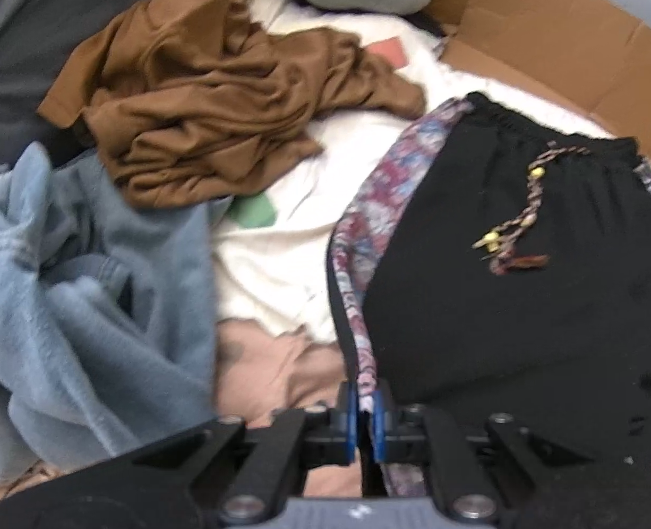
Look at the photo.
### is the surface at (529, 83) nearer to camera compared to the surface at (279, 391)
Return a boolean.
False

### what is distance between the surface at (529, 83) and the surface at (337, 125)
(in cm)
Somewhere around 39.2 cm.

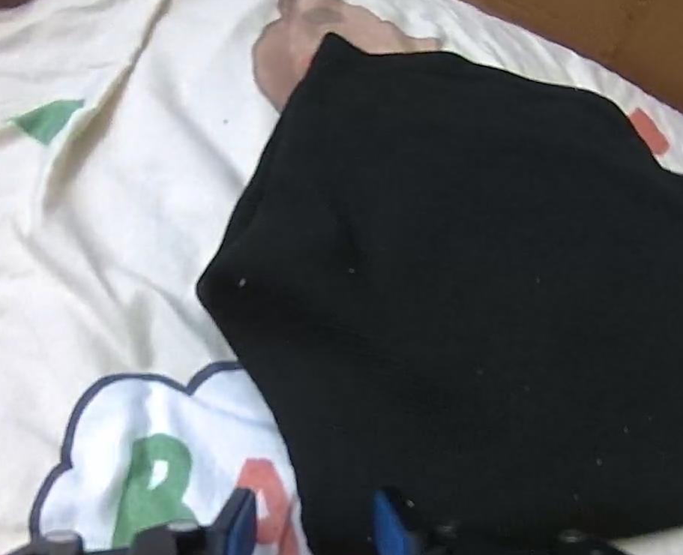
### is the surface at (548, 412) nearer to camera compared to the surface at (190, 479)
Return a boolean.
False

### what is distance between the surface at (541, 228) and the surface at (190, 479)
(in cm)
Somewhere around 18.8 cm.

